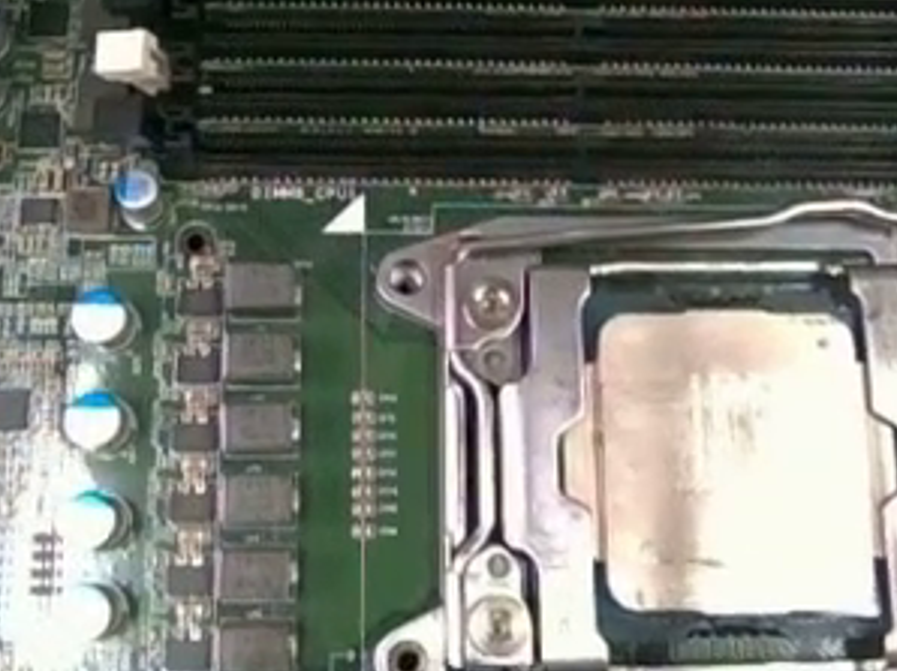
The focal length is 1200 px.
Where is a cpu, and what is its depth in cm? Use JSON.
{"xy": [732, 455], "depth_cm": 17.4}
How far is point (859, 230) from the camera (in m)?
0.190
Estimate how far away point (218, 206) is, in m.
0.188
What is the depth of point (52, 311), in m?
0.182
